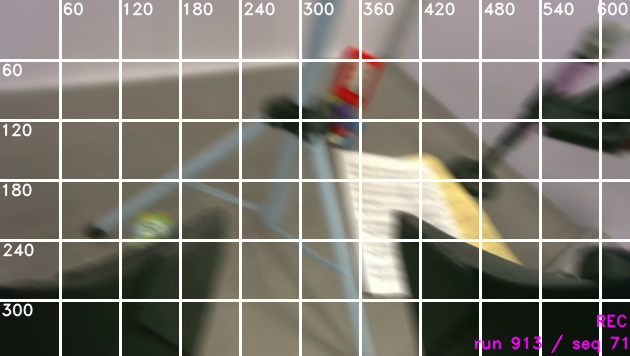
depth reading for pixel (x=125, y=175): 50 centimeters.
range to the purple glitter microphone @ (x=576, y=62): 51 centimeters.
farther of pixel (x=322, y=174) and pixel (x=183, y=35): Pixel (x=183, y=35).
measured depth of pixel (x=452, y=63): 87 centimeters.
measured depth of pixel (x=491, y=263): 8 centimeters.
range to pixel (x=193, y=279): 11 centimeters.
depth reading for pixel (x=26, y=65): 54 centimeters.
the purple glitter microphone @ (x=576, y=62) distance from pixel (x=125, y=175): 73 centimeters.
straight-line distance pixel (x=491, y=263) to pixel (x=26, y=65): 74 centimeters.
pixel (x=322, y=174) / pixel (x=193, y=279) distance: 22 centimeters.
